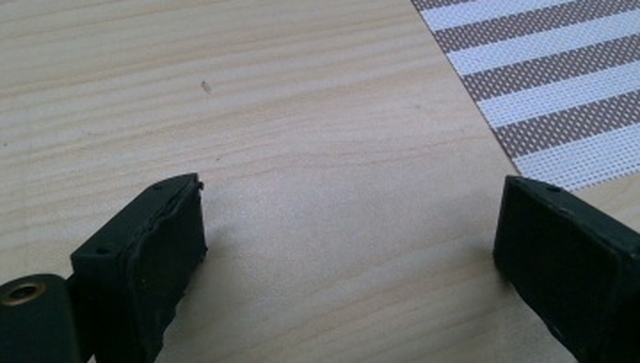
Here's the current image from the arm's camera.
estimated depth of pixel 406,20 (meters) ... 0.146
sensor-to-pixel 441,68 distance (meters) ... 0.134
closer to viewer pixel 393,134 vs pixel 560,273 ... pixel 560,273
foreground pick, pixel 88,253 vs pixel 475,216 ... pixel 88,253
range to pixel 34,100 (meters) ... 0.127
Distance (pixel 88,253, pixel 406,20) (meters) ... 0.132
